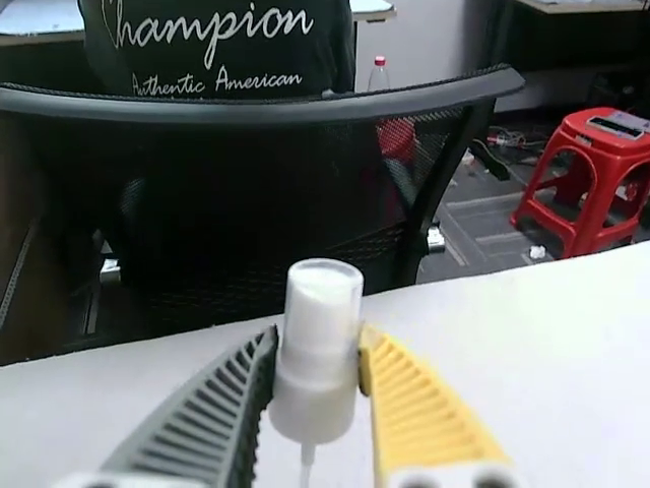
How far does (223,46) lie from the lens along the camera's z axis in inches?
25.84

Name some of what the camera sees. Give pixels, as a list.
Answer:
- black mesh chair [255, 183]

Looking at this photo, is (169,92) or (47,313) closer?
(169,92)

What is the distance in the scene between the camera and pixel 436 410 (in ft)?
0.310

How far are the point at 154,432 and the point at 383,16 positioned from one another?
1.571 meters

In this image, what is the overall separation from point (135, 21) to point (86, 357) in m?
0.461

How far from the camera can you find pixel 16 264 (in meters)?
1.168

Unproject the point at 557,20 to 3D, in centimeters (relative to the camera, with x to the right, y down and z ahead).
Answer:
(93.8, -90.1, 186.1)

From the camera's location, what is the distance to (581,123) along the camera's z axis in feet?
4.713

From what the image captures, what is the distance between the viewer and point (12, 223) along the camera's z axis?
1.197 m

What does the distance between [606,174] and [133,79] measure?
1.308 m

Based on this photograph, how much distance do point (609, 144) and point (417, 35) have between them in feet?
3.177

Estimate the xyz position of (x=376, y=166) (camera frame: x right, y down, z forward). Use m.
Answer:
(0.059, -0.089, 0.531)

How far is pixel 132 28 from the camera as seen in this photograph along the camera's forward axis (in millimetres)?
630

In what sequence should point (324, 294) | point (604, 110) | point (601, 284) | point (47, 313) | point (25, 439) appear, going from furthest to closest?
point (604, 110) > point (47, 313) > point (601, 284) > point (25, 439) > point (324, 294)

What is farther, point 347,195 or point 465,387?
point 347,195

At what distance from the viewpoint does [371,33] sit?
74.96 inches

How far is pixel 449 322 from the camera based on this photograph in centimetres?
43.3
